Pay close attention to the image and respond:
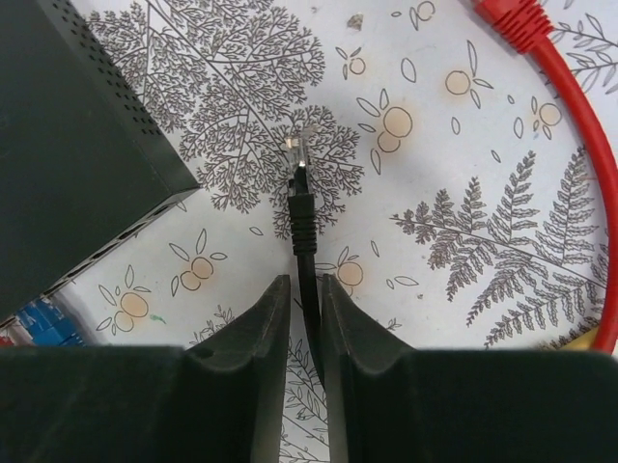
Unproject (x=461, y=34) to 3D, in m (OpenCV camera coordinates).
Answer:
(0.052, -0.069, 0.129)

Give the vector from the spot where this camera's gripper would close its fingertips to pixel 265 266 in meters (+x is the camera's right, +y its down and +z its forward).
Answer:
(-0.017, -0.007, 0.005)

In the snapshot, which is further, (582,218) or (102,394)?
(582,218)

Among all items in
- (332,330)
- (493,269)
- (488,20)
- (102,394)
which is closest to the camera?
(102,394)

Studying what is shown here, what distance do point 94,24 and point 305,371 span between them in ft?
0.526

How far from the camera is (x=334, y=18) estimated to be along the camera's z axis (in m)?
0.132

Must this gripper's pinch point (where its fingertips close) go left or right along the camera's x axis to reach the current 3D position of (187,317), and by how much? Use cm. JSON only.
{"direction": "left", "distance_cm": 5.1}

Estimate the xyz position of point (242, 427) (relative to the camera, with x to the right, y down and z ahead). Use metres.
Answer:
(-0.010, 0.030, 0.059)

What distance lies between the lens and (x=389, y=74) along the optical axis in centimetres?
13.4

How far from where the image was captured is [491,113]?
0.436 ft

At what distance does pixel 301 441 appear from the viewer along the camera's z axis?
17.0 centimetres

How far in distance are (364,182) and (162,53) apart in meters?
0.090

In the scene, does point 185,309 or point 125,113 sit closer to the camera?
point 125,113

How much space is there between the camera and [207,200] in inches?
5.93

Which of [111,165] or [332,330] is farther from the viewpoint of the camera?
[111,165]

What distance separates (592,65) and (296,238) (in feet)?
0.381

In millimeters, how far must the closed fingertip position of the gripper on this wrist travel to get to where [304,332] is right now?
23

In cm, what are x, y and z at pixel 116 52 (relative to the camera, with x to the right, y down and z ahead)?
(-7.3, -6.9, 14.2)

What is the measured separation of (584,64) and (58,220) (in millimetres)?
189

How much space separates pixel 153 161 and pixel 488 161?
0.384 feet

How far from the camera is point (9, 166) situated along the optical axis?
0.130 m

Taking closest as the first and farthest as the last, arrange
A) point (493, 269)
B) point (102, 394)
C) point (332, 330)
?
point (102, 394), point (332, 330), point (493, 269)

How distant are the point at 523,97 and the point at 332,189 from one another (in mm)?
74

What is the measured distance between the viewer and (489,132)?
0.134m

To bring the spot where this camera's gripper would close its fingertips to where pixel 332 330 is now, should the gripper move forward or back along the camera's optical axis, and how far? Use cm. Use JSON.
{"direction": "back", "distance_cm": 5.7}

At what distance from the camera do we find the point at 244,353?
0.075 metres

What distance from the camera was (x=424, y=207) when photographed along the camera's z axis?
0.142m
